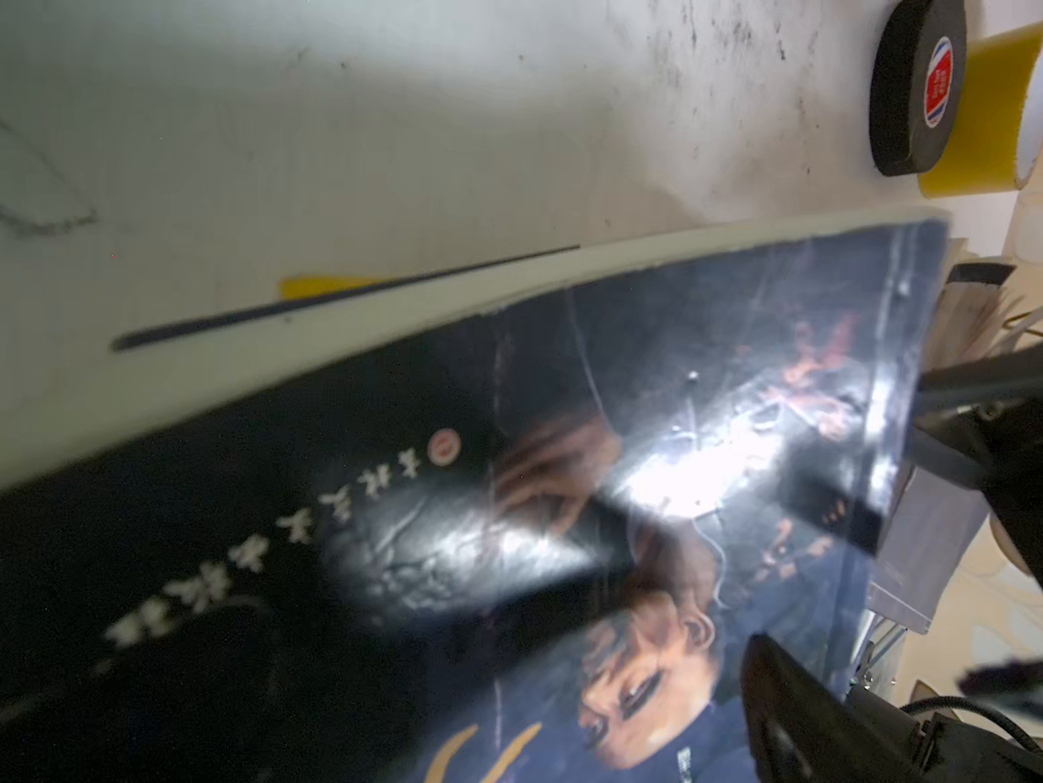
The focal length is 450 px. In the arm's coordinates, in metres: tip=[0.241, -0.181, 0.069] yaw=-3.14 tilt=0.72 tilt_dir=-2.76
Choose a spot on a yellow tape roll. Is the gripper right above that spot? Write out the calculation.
Yellow tape roll: pixel (1011, 71)
Spot straight below the gripper: (422, 550)
Offset right in the picture ≈ 0.356 m
Offset up in the picture ≈ 0.190 m
Picture right, in the arm's axes = (cos(yaw), sin(yaw)) = (cos(-3.14), sin(-3.14)) = (-1.000, -0.002)
Picture up, in the arm's axes = (-sin(yaw), cos(yaw)) = (0.002, -1.000)
Move = offset right × picture right + offset up × picture up = 0.356 × (-1.000, -0.002) + 0.190 × (0.002, -1.000) = (-0.356, -0.191) m
New position = tip + move = (0.241, -0.181) + (-0.356, -0.191) = (-0.115, -0.372) m
Distance to move = √((-0.356)² + (-0.191)²) = 0.404 m
Lined up (within 0.02 m)? 0.404 ≥ 0.02, so no
